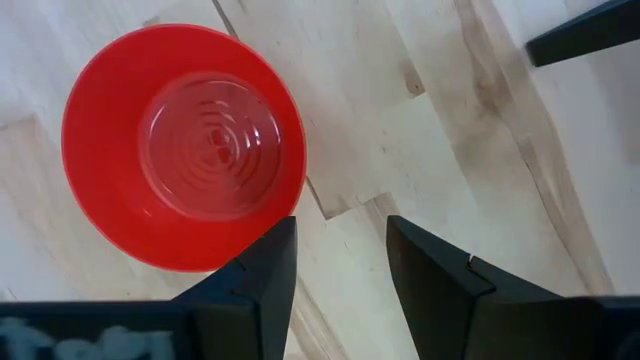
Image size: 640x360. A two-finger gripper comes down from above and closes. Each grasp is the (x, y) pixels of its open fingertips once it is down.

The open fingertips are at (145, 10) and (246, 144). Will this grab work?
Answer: Yes

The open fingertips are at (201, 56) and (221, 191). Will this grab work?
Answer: No

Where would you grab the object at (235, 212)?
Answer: [[178, 21], [207, 169]]

